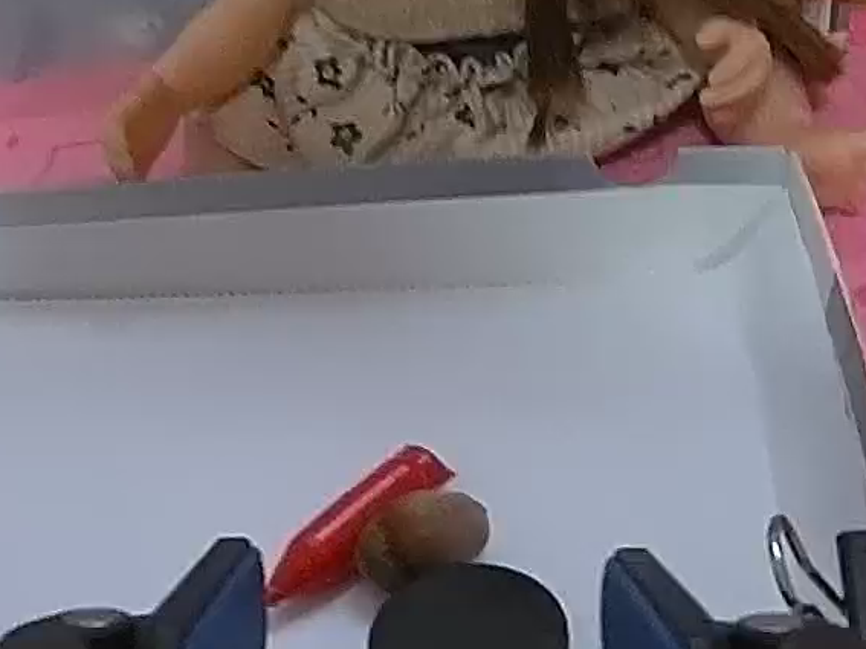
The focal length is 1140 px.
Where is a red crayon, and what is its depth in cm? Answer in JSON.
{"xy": [318, 558], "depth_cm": 20.3}
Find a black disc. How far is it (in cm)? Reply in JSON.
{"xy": [471, 646], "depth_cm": 18.0}
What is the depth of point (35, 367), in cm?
27.7
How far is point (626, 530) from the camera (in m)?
0.210
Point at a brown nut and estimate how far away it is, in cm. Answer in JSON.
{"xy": [428, 530], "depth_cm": 19.9}
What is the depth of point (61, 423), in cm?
25.8
